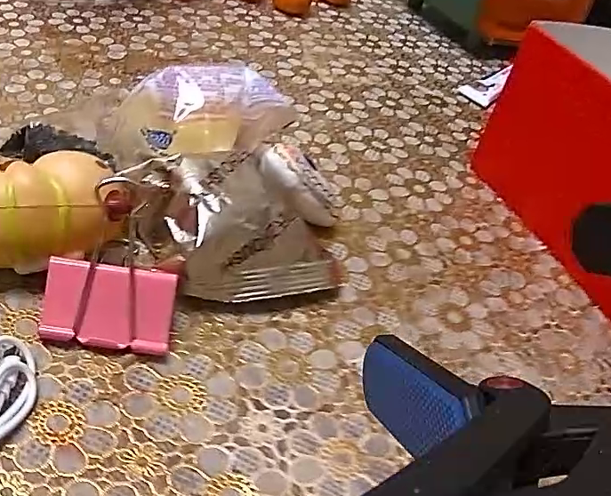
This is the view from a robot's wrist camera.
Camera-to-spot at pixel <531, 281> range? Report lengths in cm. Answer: 37.3
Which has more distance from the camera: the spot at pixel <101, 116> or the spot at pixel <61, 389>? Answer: spot at pixel <101, 116>
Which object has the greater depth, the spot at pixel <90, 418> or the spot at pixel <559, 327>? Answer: spot at pixel <559, 327>
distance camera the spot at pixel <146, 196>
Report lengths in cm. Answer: 27.2
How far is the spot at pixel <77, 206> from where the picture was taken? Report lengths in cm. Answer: 25.0
